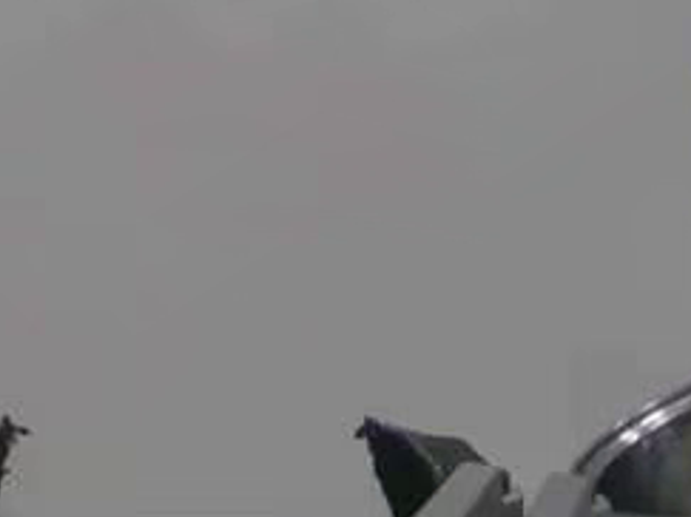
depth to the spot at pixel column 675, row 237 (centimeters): 73.3
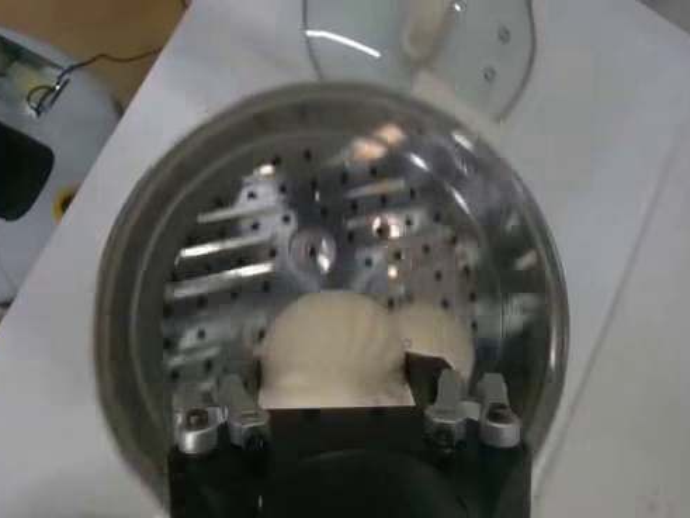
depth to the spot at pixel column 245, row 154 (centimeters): 33.8
